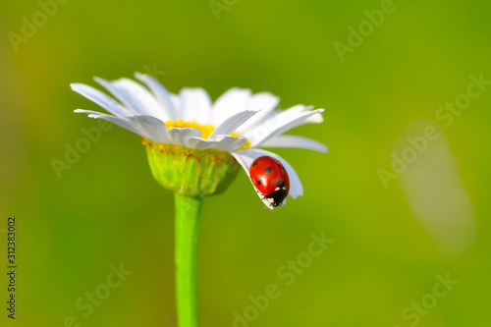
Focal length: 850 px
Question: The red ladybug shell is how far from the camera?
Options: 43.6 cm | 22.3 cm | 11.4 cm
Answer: 11.4 cm

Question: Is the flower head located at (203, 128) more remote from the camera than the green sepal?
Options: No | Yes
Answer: Yes

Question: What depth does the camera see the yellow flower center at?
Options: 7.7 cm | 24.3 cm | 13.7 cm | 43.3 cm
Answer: 13.7 cm

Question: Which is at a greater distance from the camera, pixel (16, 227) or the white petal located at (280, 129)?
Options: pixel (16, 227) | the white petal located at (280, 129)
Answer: pixel (16, 227)

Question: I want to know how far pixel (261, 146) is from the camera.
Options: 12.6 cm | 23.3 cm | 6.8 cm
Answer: 12.6 cm

